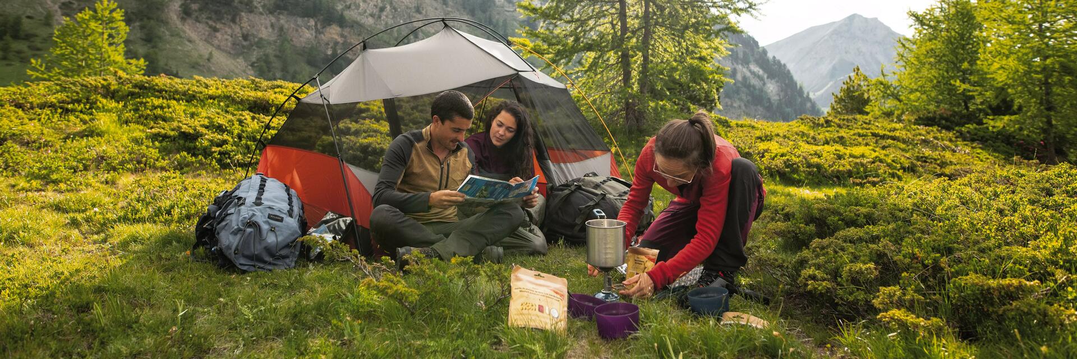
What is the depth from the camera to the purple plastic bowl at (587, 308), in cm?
273.4
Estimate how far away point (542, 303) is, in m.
2.57
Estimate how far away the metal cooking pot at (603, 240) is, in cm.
264.5
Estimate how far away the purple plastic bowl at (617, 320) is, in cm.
249.0
